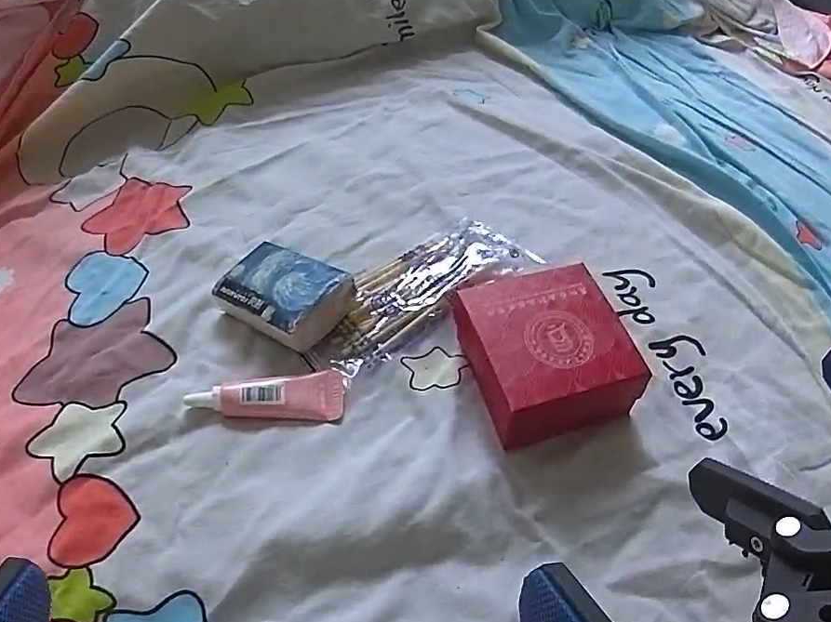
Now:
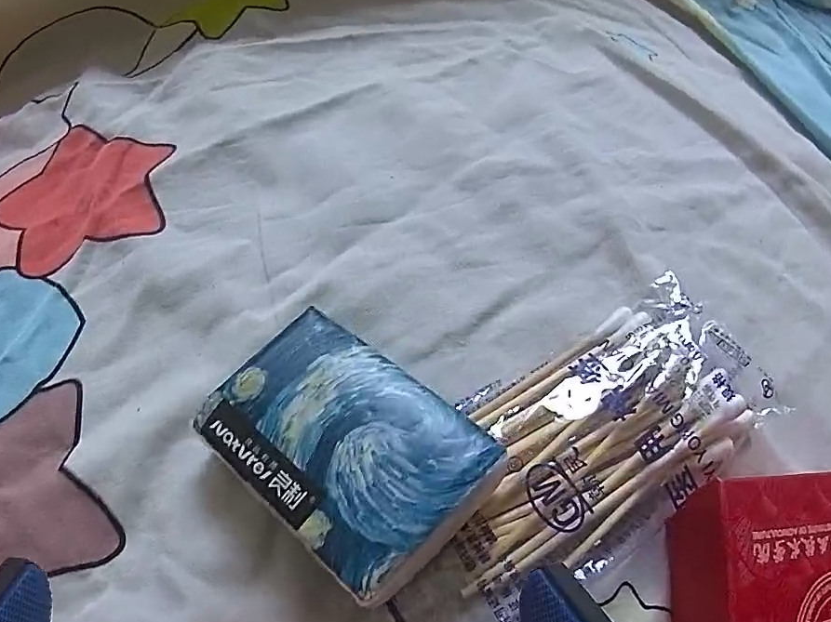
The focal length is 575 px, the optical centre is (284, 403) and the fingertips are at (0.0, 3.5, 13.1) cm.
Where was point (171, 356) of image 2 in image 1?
[198, 278]
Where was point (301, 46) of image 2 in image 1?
[261, 126]
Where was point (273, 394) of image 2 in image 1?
[248, 272]
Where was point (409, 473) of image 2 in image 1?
[306, 285]
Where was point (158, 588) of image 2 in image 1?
[196, 372]
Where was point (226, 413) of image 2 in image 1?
[227, 283]
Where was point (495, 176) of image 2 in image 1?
[367, 182]
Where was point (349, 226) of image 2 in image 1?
[287, 214]
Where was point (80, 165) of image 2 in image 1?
[137, 198]
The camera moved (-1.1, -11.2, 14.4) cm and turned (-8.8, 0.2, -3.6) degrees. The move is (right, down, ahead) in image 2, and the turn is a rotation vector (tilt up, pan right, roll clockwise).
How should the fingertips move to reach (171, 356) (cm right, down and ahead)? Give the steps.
Same point in image 1: (198, 278)
Lens distortion: small
Corrected for the turn = (198, 278) rotated by (8.8, -0.2, 3.6) degrees = (203, 176)
Parallax in y = 176 - 356 = -180 px
Pixels from centre = 176 - 403 = -227 px
Depth = (focal length * move down - pixels from centre * move ahead) / parallax = (575 * (-11.2) - (-227) * 14.4) / (-180) = (-6440 - (-3268.8)) / (-180) = -3171.2 / (-180) = 17.6 cm
Right of the camera = (x - centre x) * depth / focal length = (171 - 284) * 17.6 / 575 = -3.5 cm
Down from the camera = (y - centre y) * depth / focal length = (356 - 403) * 17.6 / 575 = -1.4 cm
Offset = (right, down, depth) - fingertips = (-3.5, -1.4, 17.6) - (0.0, 3.5, 13.1) = (-3.5, -4.9, 4.5) cm
Between the fingers? no
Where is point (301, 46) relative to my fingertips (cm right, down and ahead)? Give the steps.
Same point in image 1: (261, 126)
Lens distortion: too large to triangulate
Depth ~ 22.7 cm
Right of the camera ~ 0.8 cm
Down from the camera ~ -16.4 cm
Offset = (right, down, depth) - fingertips = (0.8, -16.4, 22.7) - (0.0, 3.5, 13.1) = (0.8, -19.9, 9.6) cm
Between the fingers? no
